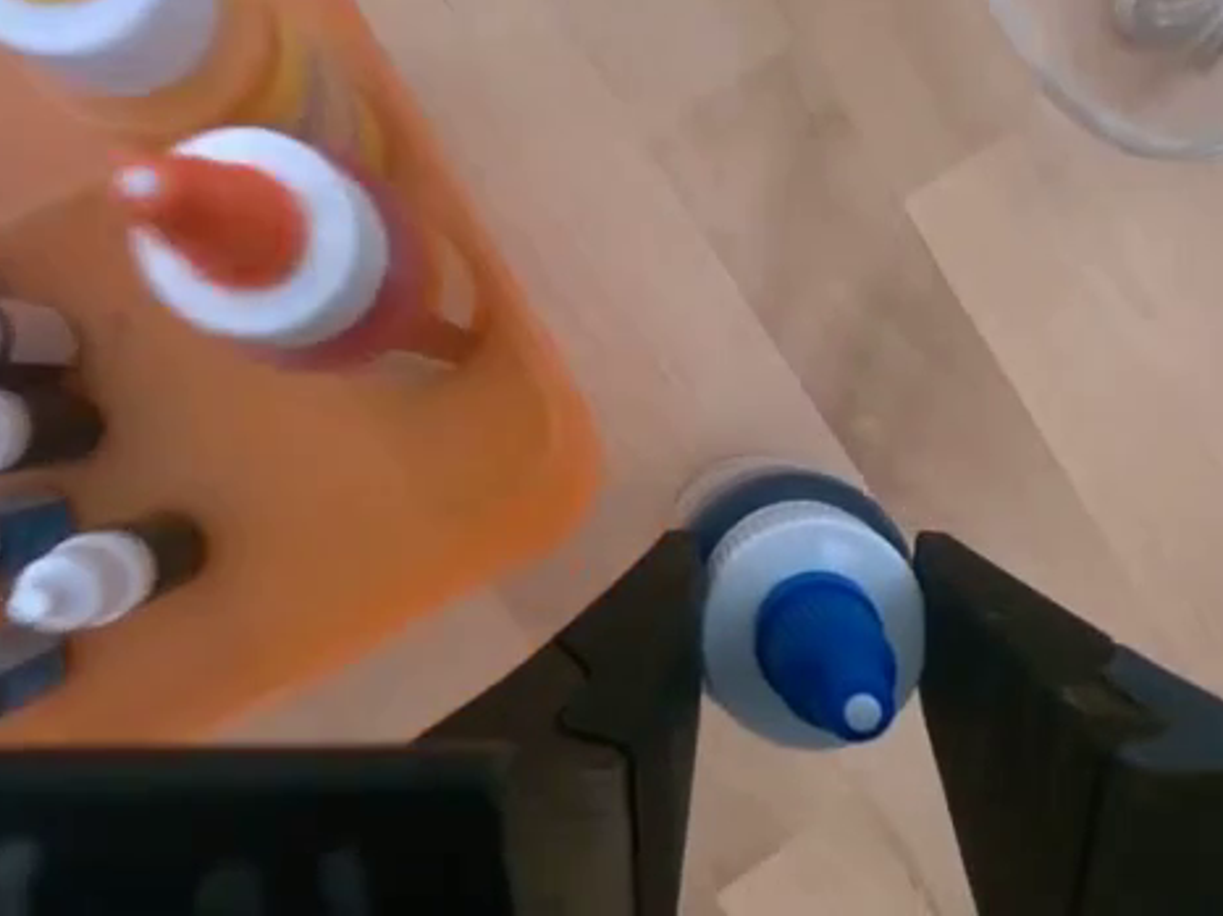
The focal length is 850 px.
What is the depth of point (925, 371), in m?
0.223
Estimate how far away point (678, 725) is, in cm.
8.1
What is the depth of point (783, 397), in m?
0.218
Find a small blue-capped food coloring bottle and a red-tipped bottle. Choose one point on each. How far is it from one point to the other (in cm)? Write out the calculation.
Small blue-capped food coloring bottle: at (804, 615), depth: about 8.8 cm
Red-tipped bottle: at (269, 234), depth: about 10.3 cm
Gap across the image: about 7.7 cm
Depth gap = 10.3 - 8.8 = 1.5 cm
Total distance = sqrt(gap across the image^2 + depth gap^2) = sqrt(7.7^2 + 1.5^2) = 7.8 cm
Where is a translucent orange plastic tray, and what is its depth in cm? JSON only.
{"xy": [295, 471], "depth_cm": 20.2}
